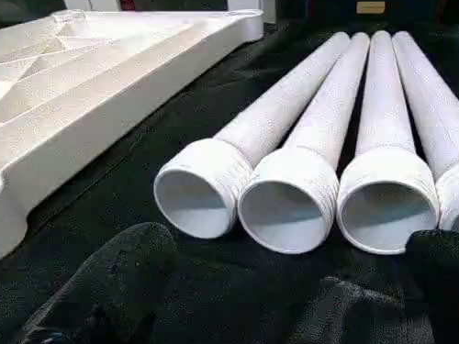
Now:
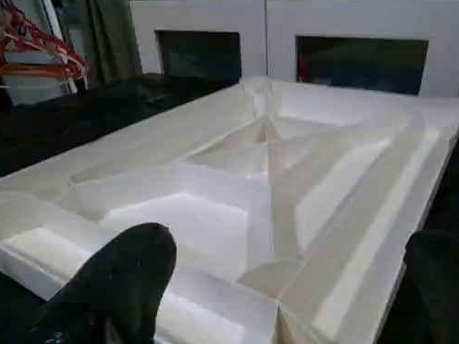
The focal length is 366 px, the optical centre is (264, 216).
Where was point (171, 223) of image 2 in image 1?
out of view
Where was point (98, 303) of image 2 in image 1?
on the gripper
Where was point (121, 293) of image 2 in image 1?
on the gripper
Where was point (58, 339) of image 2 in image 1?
on the gripper
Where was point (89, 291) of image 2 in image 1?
on the gripper
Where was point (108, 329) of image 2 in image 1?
on the gripper
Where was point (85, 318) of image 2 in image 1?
on the gripper
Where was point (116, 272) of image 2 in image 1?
on the gripper
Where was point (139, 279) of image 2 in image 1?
on the gripper
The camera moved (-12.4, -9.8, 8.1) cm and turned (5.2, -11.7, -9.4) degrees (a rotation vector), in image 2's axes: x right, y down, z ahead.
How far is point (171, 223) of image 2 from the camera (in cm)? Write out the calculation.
Match in image 1: out of view, so can't triangulate
Estimated depth ≈ 33.9 cm
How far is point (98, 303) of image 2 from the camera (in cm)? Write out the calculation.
Match in image 1: it moves with the camera, so can't triangulate
Estimated depth ≈ 7.1 cm
